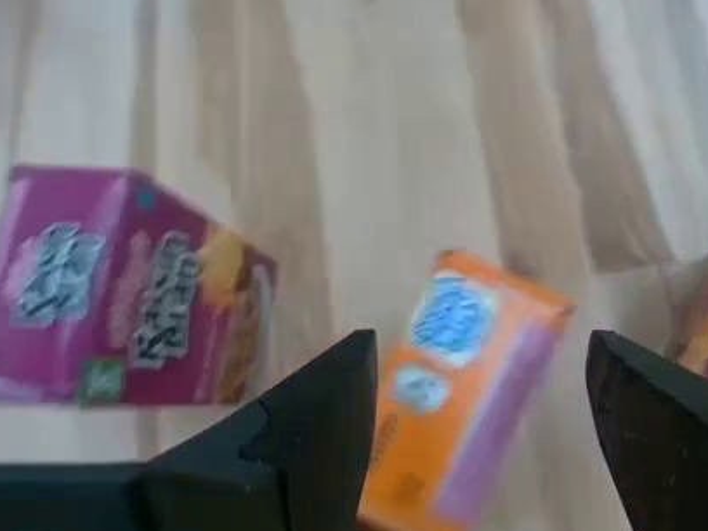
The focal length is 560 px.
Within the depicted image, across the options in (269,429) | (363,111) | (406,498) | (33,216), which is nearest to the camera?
(269,429)

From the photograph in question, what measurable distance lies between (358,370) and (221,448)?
30 millimetres

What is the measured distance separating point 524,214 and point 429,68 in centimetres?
10.0

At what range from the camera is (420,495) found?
0.14 metres

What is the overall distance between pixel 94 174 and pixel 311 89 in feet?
0.54

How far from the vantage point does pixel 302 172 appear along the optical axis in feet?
1.00

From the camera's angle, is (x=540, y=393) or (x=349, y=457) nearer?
(x=349, y=457)

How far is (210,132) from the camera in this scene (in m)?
0.32

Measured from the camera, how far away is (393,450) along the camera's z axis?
0.14 metres

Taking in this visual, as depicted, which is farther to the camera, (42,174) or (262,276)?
(262,276)

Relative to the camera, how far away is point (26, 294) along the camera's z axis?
6.72 inches

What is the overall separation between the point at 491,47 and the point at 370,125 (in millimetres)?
81

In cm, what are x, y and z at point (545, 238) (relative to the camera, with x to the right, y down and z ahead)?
(9.6, -1.4, 27.0)

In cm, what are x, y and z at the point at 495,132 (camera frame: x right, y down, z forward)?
(7.6, -7.1, 29.0)

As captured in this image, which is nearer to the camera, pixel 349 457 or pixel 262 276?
pixel 349 457

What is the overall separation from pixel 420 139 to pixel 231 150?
0.342 ft

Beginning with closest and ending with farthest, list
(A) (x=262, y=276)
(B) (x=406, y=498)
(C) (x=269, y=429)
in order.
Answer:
(C) (x=269, y=429)
(B) (x=406, y=498)
(A) (x=262, y=276)

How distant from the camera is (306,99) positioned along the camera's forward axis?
0.32 m

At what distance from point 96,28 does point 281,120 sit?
0.14 meters

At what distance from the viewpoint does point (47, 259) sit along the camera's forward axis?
173mm

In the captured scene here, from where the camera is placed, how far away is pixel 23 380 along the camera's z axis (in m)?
0.16

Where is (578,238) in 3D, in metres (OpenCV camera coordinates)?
(0.112, -0.013, 0.267)

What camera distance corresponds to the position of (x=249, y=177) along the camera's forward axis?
312 millimetres
